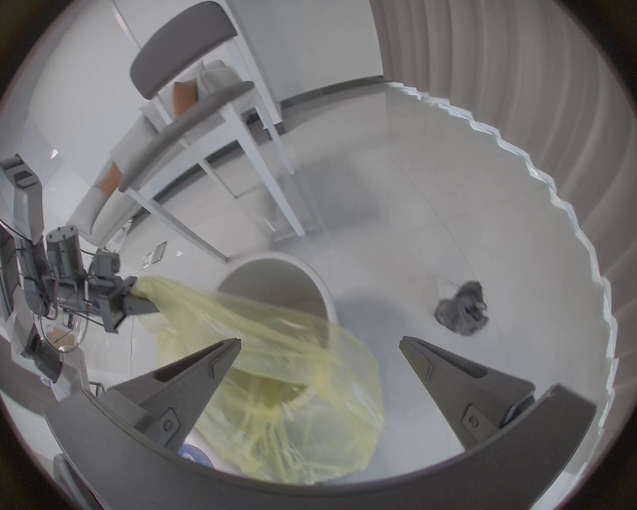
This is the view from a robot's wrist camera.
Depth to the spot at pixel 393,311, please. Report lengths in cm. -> 39.1 centimeters
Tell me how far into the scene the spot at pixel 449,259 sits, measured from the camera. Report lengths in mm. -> 401 millimeters
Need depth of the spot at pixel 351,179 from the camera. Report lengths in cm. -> 64.0 centimeters
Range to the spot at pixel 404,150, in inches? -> 25.4 inches
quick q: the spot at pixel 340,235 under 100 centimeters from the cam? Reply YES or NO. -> YES
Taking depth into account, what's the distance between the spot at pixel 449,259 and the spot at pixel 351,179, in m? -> 0.454 meters
